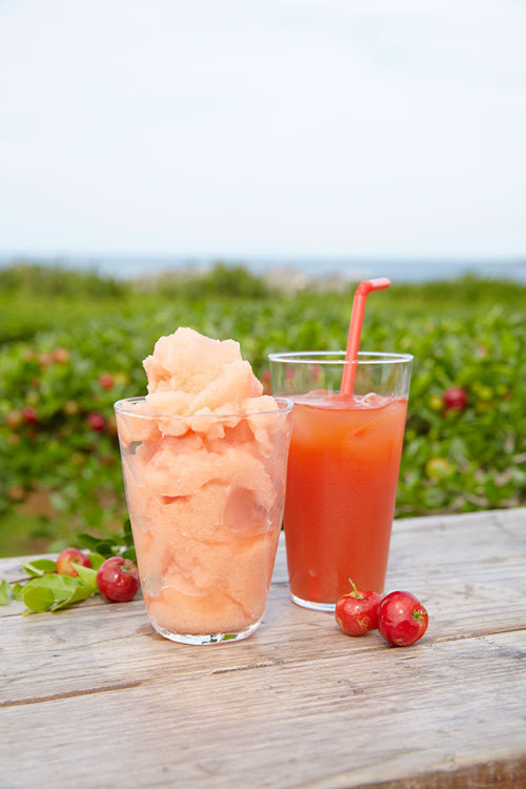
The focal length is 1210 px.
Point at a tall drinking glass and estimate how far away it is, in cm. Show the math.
Position in the image: (341, 469)
Edges: (332, 608), (343, 351)
Apparent size = sqrt((343 - 332)^2 + (608 - 351)^2) = 257 px
True size: about 12.7 cm
Depth = focal length * true size / apparent size = 1210 * 12.7 / 257 = 59.8 cm
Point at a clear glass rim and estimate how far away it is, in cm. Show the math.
Position in the image: (141, 399)
Edges: (114, 407), (290, 409)
Apparent size = sqrt((290 - 114)^2 + (409 - 407)^2) = 176 px
True size: about 8.2 cm
Depth = focal length * true size / apparent size = 1210 * 8.2 / 176 = 56.4 cm
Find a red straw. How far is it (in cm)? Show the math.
Position in the image: (358, 330)
Edges: (342, 393), (370, 280)
Apparent size = sqrt((370 - 342)^2 + (393 - 280)^2) = 116 px
True size: about 5.8 cm
Depth = focal length * true size / apparent size = 1210 * 5.8 / 116 = 60.5 cm
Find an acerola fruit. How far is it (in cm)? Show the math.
Position in the image: (402, 619)
Edges: (395, 591), (408, 645)
Apparent size = sqrt((408 - 395)^2 + (645 - 591)^2) = 56 px
True size: about 2.5 cm
Depth = focal length * true size / apparent size = 1210 * 2.5 / 56 = 54.0 cm
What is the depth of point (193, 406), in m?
0.543
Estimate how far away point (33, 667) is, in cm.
53.6
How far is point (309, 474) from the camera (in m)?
0.599
